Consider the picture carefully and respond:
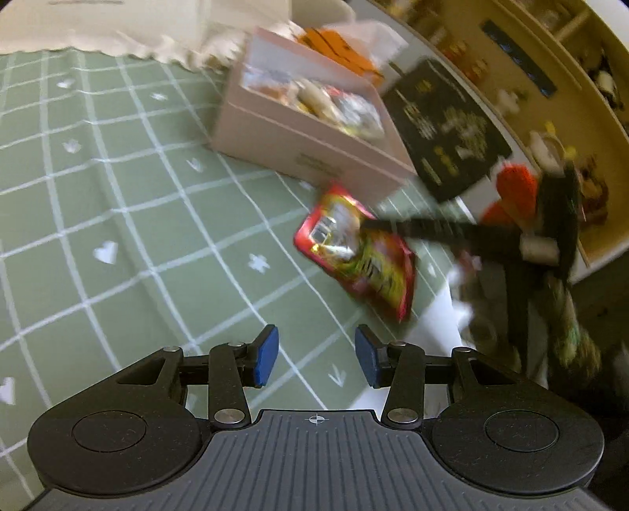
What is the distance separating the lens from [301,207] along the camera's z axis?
266 millimetres

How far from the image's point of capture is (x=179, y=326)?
6.23 inches

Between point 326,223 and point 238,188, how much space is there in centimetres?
8.1

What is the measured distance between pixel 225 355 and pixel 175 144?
203 millimetres

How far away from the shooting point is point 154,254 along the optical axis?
0.555 feet

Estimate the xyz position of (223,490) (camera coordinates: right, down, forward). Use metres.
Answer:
(-0.016, 0.040, 0.038)

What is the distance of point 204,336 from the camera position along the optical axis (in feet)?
0.540

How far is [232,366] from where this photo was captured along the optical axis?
84 mm

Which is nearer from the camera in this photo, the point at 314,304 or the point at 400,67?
the point at 314,304

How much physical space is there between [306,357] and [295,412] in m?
0.138

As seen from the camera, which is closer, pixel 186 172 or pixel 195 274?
pixel 195 274

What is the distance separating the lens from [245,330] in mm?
183

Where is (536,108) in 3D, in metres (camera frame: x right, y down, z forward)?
(1.032, -0.709, 0.942)

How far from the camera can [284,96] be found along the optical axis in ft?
0.881

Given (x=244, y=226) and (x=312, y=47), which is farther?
(x=312, y=47)

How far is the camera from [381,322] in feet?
0.831

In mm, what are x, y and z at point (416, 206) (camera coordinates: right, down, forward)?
(147, -76, 400)

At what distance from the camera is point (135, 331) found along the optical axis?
0.463 ft

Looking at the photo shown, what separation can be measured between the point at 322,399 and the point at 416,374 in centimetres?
12.7

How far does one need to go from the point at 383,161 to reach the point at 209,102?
0.192 m

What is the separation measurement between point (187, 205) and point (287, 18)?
59.5 centimetres

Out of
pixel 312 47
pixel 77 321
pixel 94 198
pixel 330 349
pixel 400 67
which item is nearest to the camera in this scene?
pixel 77 321

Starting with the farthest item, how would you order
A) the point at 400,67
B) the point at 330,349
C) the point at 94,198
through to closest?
the point at 400,67, the point at 330,349, the point at 94,198
